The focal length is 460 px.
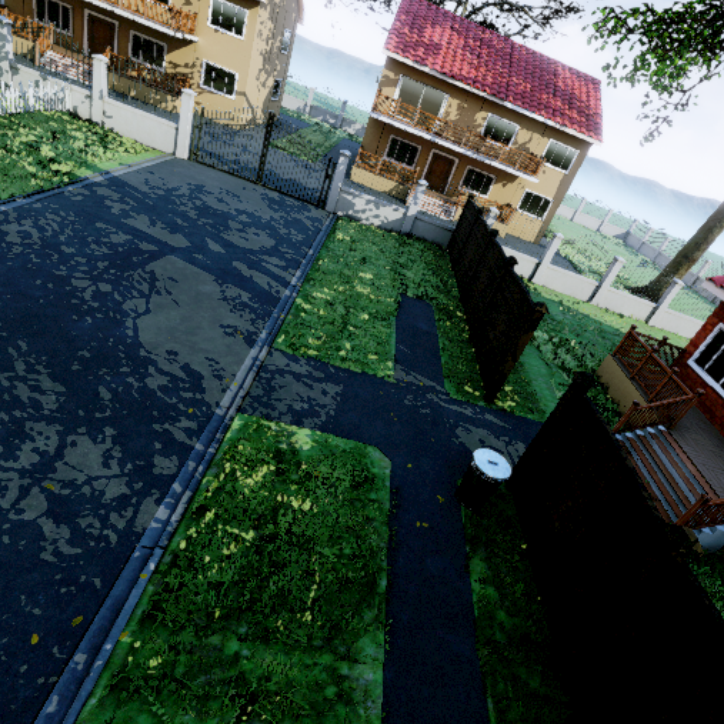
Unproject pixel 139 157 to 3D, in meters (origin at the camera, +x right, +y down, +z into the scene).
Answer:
(-8.28, -7.65, 17.77)

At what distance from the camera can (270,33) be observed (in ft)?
92.4

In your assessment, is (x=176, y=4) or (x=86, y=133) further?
(x=176, y=4)

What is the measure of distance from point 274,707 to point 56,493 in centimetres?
363

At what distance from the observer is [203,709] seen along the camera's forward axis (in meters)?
4.42

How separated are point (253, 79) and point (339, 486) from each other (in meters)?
28.5

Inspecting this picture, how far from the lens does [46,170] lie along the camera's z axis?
13.6 metres

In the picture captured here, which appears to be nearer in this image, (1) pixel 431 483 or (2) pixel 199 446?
(2) pixel 199 446

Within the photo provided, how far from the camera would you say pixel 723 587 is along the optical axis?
7.64 m

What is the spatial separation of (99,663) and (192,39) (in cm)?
2965

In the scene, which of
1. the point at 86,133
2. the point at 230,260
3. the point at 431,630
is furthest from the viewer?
the point at 86,133

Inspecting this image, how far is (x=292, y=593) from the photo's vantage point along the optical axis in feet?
17.9

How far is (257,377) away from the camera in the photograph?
29.3ft

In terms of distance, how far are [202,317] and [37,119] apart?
41.8ft

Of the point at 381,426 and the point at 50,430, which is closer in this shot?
the point at 50,430

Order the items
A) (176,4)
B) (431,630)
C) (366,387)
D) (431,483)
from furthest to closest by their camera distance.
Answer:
(176,4), (366,387), (431,483), (431,630)

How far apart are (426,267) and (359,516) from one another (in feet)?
40.5

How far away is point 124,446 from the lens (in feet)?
22.0

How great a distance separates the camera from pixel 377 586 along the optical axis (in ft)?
19.4

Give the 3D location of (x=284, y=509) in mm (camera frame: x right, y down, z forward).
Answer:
(-1069, 2090, 6546)

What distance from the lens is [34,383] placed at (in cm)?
717

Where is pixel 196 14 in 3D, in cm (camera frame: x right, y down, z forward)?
(-877, -1858, 2526)

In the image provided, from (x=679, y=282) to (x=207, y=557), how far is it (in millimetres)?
22715
